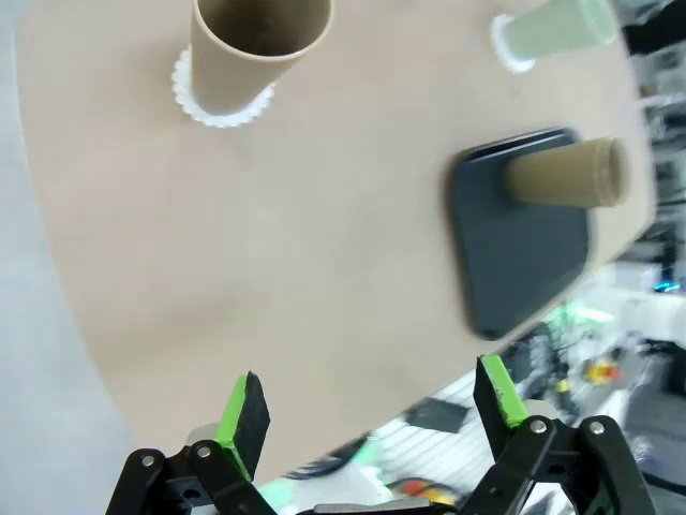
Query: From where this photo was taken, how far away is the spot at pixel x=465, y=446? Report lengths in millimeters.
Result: 747 mm.
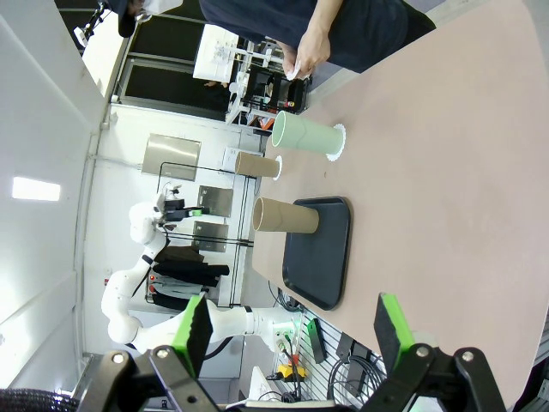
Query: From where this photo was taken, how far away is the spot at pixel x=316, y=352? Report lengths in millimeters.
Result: 964 mm.
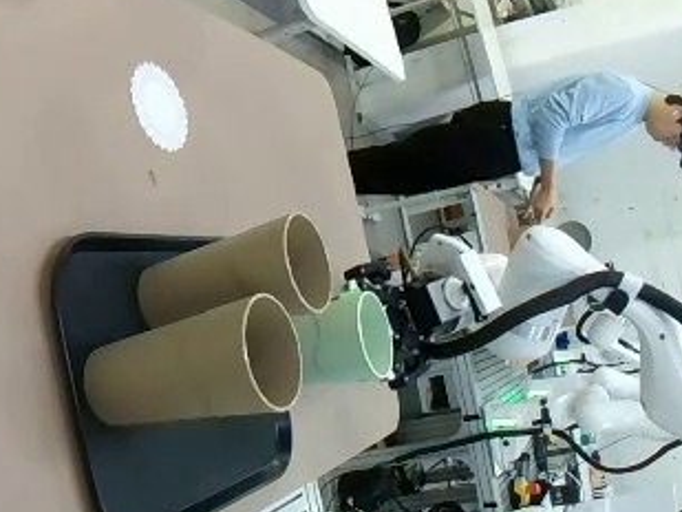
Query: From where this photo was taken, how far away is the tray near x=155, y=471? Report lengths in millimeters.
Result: 656 mm.
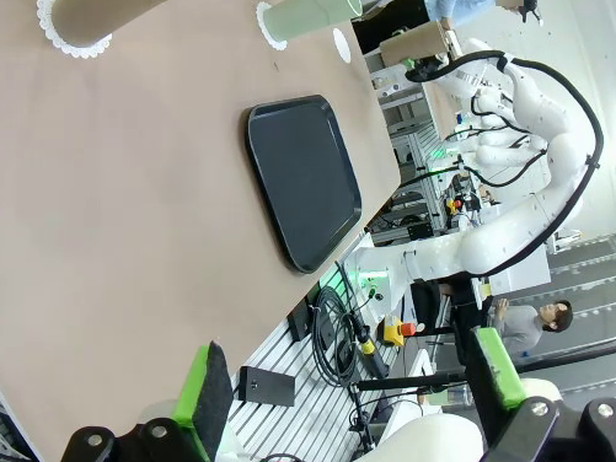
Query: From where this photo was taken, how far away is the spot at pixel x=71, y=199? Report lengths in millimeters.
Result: 348 mm.
